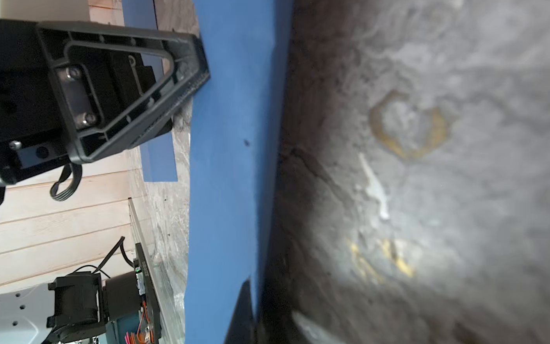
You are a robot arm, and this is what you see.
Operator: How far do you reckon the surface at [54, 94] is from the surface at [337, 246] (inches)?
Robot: 5.7
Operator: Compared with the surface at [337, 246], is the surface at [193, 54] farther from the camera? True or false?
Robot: true
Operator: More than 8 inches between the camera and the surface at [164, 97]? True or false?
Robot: false
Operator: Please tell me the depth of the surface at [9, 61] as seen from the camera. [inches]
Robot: 4.1
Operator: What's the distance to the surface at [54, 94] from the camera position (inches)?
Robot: 4.7
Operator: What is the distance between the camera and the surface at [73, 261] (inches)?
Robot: 26.7
